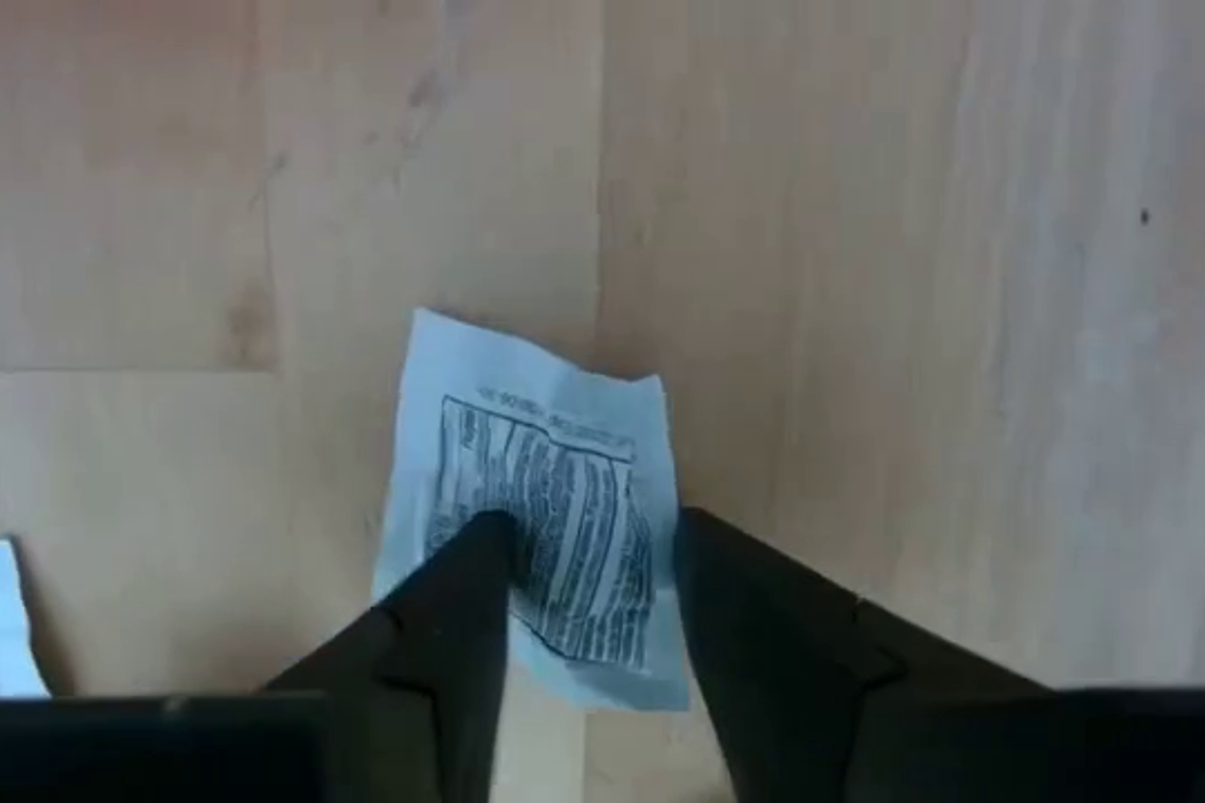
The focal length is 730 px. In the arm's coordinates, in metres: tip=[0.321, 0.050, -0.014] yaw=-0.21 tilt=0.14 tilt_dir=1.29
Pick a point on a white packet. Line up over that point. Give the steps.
White packet: pixel (529, 436)
Where the gripper would land: (585, 534)
Gap right in the image ≈ -0.009 m
Gap up in the image ≈ 0.018 m
Image right, in the arm's axes = (cos(yaw), sin(yaw)) = (cos(-0.21), sin(-0.21)) = (0.978, -0.208)
Image up, in the arm's axes = (-sin(yaw), cos(yaw)) = (0.208, 0.978)
Move = gap right · image right + gap up · image up = -0.009 · (0.978, -0.208) + 0.018 · (0.208, 0.978) = (-0.005, 0.019) m
New position = tip + move = (0.321, 0.050) + (-0.005, 0.019) = (0.316, 0.069) m
Distance to move = √((-0.005)² + 0.019²) = 0.01965 m
Already lined up (within 0.02 m)? 0.01965 < 0.02, so yes
